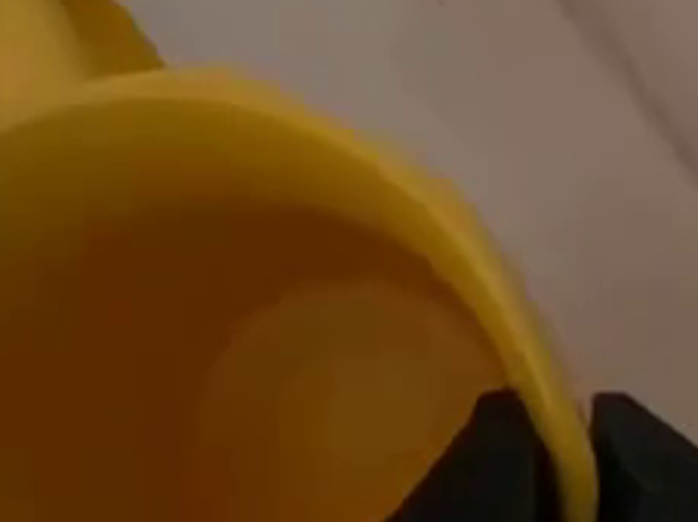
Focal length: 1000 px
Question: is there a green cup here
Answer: Nope.

Question: From this vantage point, how far off is the spot at pixel (x=302, y=323)? Measure in millimetres. Tell me briefly.
Answer: Somewhere near 137mm.

Question: Ranking the spot at pixel (x=35, y=284) and the spot at pixel (x=619, y=191) by distance from the camera, which comes out farther? Tell me briefly.
Answer: Farther: the spot at pixel (x=619, y=191)

